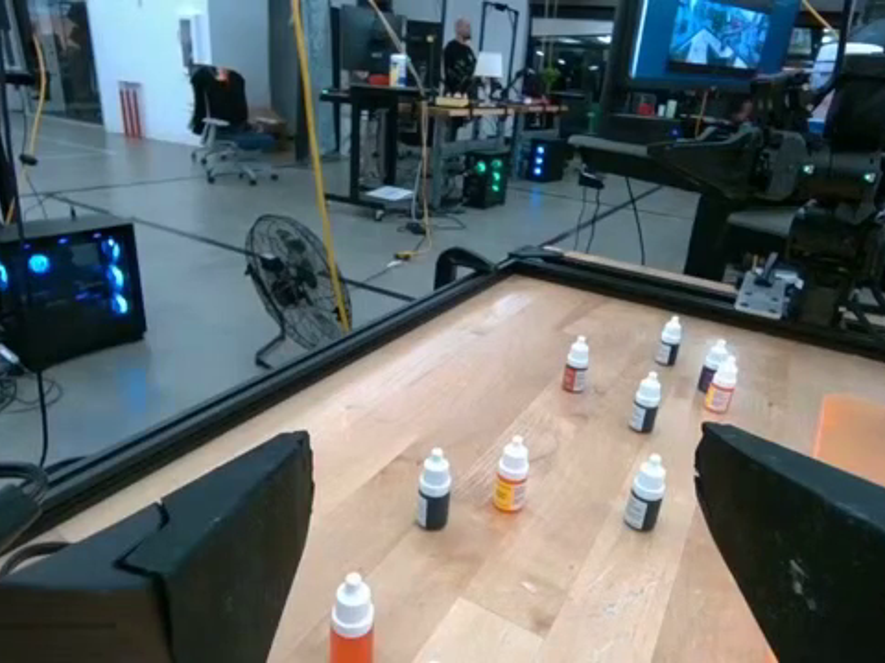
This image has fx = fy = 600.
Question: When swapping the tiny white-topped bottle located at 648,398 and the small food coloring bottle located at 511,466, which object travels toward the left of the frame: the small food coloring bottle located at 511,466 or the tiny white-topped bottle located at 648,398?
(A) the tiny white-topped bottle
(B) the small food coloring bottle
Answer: A

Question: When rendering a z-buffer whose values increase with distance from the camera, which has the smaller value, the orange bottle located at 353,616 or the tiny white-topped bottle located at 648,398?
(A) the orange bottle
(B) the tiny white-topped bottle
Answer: A

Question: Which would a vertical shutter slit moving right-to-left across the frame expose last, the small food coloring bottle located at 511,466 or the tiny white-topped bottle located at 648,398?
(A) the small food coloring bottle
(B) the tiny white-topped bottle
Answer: A

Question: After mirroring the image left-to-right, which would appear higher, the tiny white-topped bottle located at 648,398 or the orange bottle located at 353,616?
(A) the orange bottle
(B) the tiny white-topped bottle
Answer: B

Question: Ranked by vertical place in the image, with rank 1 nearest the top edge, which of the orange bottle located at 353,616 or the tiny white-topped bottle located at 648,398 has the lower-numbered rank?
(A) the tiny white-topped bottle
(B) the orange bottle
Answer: A

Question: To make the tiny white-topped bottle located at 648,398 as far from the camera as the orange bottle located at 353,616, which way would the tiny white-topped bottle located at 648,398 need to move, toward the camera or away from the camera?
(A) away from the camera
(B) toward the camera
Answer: B

